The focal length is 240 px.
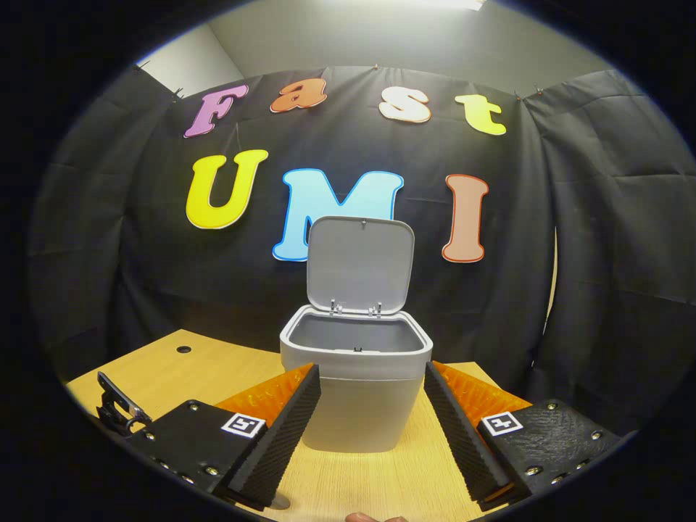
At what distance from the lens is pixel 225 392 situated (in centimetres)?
40.6

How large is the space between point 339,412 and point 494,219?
703mm

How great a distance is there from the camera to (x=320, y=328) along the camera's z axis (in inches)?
16.98

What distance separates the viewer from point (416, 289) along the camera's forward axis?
633mm

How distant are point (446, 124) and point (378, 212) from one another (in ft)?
1.490

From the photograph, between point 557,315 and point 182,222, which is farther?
point 182,222

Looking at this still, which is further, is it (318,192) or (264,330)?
(264,330)

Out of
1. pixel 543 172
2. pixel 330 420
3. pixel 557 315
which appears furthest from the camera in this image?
pixel 543 172

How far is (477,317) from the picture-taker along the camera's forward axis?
0.654m

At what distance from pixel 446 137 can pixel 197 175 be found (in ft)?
2.787

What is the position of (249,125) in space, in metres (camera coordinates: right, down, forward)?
(-0.371, -0.548, 0.639)

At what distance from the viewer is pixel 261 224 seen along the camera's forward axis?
627 millimetres

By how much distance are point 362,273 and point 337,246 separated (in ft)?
0.236

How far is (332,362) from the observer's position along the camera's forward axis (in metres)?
0.240

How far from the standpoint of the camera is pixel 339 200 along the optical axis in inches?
23.63

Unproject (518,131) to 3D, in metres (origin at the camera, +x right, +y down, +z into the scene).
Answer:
(0.633, -0.583, 0.566)

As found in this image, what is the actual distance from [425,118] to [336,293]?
2.282ft

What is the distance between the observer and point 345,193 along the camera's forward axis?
1.980 feet

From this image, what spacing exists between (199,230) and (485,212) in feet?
2.983

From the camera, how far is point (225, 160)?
2.077 ft

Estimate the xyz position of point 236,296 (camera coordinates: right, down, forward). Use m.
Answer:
(-0.353, 0.124, 0.658)

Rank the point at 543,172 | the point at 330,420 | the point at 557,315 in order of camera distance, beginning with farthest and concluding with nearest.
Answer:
the point at 543,172, the point at 557,315, the point at 330,420
